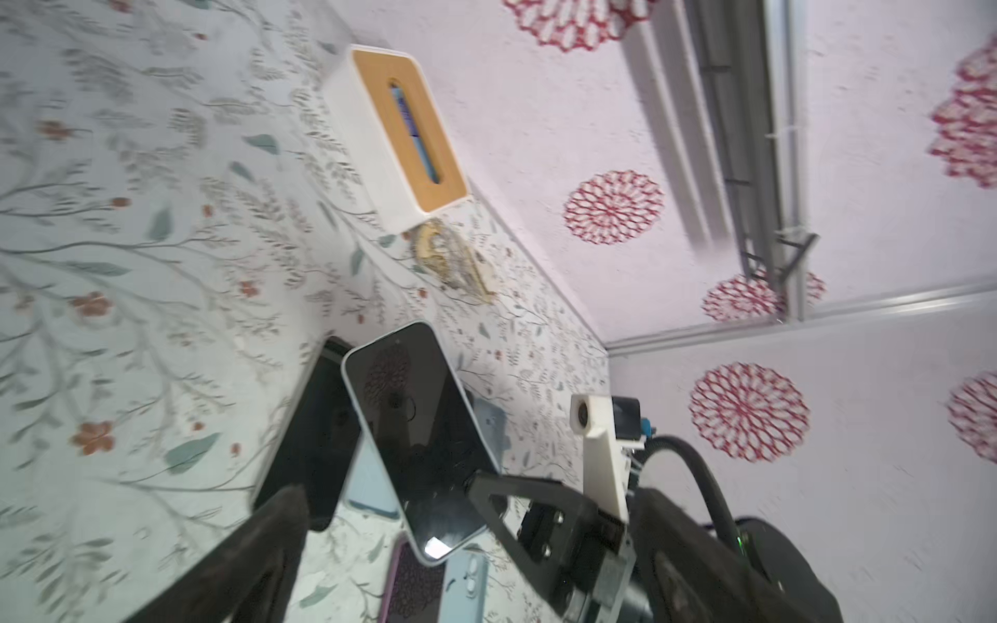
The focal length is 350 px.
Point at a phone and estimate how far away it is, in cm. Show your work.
Location: (434, 409)
Opposite edges: (379, 462), (476, 421)
Span in pixels = √((476 - 379)² + (462 - 421)²) = 105 px
Real span ≈ 7.9 cm
Distance from the camera = focal length × real span / span in pixels = 350 × 7.9 / 105 = 26.3 cm
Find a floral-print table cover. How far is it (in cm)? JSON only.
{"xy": [195, 245], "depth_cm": 25.8}
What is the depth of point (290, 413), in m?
0.285
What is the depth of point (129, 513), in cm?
20.6
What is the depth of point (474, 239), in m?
0.533
